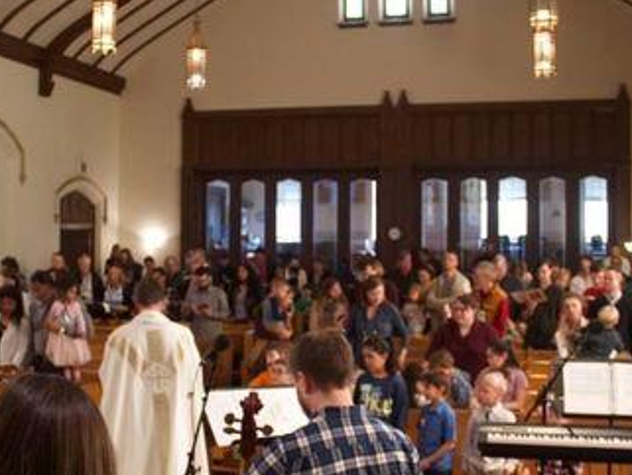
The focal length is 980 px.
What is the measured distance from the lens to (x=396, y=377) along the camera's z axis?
6617mm

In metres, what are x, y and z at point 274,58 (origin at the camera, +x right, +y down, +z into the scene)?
(-0.81, -3.50, 19.00)

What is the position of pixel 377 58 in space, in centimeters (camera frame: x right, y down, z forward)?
(116, -341, 1864)

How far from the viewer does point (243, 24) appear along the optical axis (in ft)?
62.9

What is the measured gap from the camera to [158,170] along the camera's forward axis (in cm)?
1946

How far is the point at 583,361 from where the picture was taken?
5.72m

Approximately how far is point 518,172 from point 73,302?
11.5 meters

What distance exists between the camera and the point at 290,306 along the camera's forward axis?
38.1ft

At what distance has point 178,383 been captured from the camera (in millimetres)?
6216

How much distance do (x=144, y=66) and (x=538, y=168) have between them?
26.2 ft

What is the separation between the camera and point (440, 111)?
18330 mm

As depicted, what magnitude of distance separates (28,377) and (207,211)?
18029mm

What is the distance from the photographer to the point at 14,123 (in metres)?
15.8

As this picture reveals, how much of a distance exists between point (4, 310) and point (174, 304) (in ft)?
18.1

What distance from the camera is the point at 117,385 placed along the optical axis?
6.23 metres

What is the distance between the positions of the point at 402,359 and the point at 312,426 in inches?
210

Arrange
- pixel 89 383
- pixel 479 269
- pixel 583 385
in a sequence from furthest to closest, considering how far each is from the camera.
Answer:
pixel 479 269
pixel 89 383
pixel 583 385

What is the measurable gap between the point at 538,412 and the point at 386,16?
1173cm

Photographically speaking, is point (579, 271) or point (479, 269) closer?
point (479, 269)

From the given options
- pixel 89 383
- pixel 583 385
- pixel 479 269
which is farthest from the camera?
pixel 479 269

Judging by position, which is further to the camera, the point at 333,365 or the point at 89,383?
the point at 89,383

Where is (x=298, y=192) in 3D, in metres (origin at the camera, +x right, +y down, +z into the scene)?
(-0.35, -0.89, 19.18)
